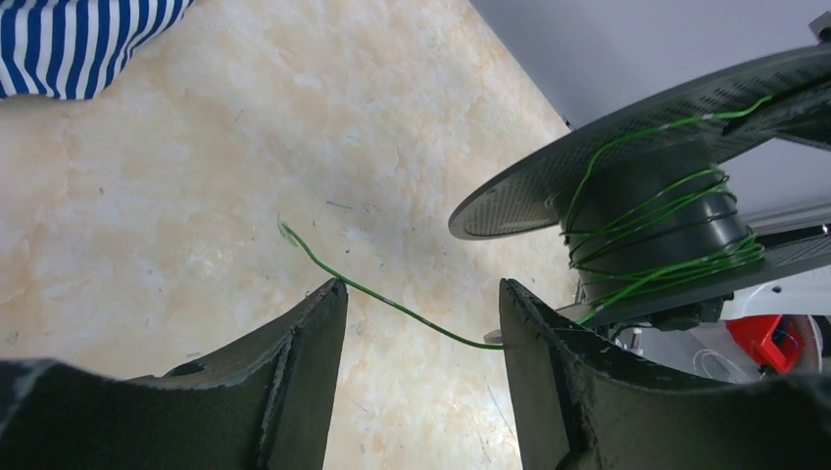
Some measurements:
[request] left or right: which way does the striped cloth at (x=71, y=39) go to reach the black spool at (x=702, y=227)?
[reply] right
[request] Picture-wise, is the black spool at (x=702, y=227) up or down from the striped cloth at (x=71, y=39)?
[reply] down
